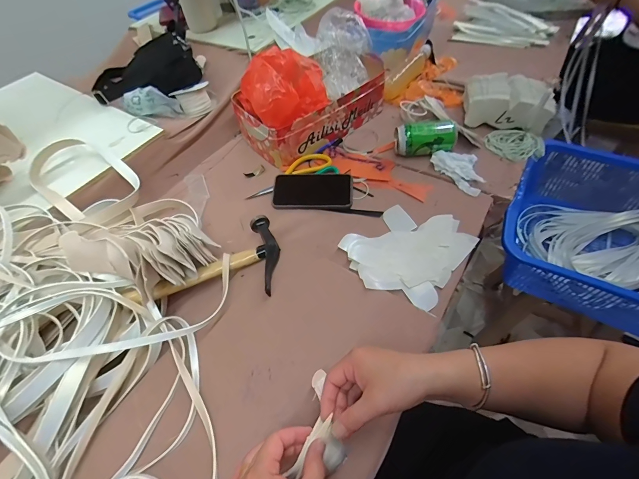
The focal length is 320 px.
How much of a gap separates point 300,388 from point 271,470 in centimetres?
13.6

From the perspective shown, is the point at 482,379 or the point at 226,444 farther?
the point at 226,444

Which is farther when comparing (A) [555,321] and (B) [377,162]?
(A) [555,321]

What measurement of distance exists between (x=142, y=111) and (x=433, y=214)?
0.648 metres

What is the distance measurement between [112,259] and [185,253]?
0.096 meters

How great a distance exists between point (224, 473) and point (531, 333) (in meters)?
1.055

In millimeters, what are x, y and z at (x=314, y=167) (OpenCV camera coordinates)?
(-11, -153, 683)

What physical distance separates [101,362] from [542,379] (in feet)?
1.692

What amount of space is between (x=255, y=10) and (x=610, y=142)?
4.031ft

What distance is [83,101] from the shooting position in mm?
732

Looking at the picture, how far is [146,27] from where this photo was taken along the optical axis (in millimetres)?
934

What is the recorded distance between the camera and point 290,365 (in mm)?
429

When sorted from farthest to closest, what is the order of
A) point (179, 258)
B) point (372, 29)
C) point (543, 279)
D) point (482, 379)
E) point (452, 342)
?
point (452, 342) > point (372, 29) > point (543, 279) > point (179, 258) > point (482, 379)

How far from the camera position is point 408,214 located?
1.922 feet

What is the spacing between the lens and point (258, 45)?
83.1 centimetres

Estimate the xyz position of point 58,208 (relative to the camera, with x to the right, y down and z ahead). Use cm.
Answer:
(-44.1, -5.3, 54.4)

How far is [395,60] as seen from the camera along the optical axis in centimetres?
85.4

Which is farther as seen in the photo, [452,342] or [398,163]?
[452,342]

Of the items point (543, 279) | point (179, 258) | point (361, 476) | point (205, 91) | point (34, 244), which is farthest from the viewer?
point (205, 91)

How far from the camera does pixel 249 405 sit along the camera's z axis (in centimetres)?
40.4

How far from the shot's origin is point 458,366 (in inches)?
12.38

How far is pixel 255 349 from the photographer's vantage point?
0.443 metres

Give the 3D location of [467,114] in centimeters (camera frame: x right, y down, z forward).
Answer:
(32.4, -27.3, 70.4)
